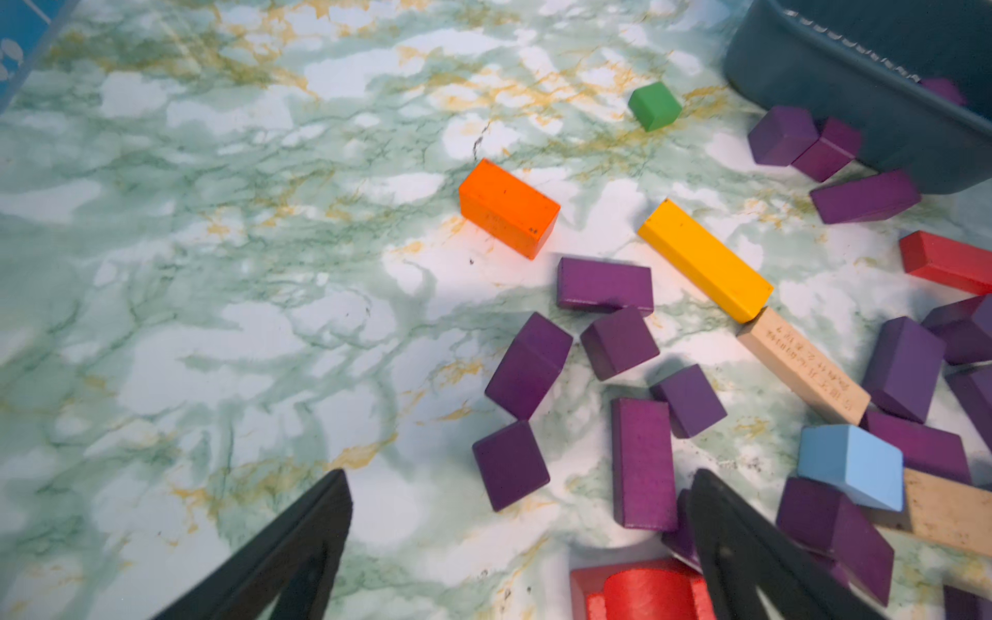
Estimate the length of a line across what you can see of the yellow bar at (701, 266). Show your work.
Real size ~ 3.2 cm
Edge pixels: (690, 280), (722, 244)
Size in pixels = sqrt((722 - 690)**2 + (280 - 244)**2) = 48 px
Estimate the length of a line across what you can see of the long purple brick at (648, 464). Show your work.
Real size ~ 3.2 cm
Edge pixels: (613, 466), (672, 463)
Size in pixels = sqrt((672 - 613)**2 + (466 - 463)**2) = 59 px
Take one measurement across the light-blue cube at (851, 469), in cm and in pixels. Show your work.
Real size ~ 3.3 cm
Edge pixels: (842, 490), (869, 433)
Size in pixels = sqrt((869 - 842)**2 + (490 - 433)**2) = 63 px
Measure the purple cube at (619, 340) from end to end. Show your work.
Real size ~ 3.6 cm
Edge pixels: (588, 356), (647, 327)
Size in pixels = sqrt((647 - 588)**2 + (356 - 327)**2) = 66 px
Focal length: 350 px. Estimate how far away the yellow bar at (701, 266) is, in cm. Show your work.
Depth = focal length * real size / size in pixels = 350 * 3.2 / 48 = 23.3 cm
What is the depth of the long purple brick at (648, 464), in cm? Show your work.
Depth = focal length * real size / size in pixels = 350 * 3.2 / 59 = 19.0 cm
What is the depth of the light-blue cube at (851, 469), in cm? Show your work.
Depth = focal length * real size / size in pixels = 350 * 3.3 / 63 = 18.3 cm
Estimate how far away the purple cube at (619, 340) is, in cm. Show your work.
Depth = focal length * real size / size in pixels = 350 * 3.6 / 66 = 19.1 cm
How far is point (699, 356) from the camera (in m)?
0.225
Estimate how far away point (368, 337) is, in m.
0.207
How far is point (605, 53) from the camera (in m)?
0.317
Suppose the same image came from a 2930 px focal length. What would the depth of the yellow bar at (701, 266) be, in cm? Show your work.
Depth = focal length * real size / size in pixels = 2930 * 3.2 / 48 = 195.3 cm
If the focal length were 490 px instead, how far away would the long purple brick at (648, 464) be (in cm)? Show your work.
Depth = focal length * real size / size in pixels = 490 * 3.2 / 59 = 26.6 cm
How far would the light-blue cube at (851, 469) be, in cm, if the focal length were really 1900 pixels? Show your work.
Depth = focal length * real size / size in pixels = 1900 * 3.3 / 63 = 99.5 cm
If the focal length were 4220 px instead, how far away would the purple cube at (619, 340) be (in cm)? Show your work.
Depth = focal length * real size / size in pixels = 4220 * 3.6 / 66 = 230.2 cm
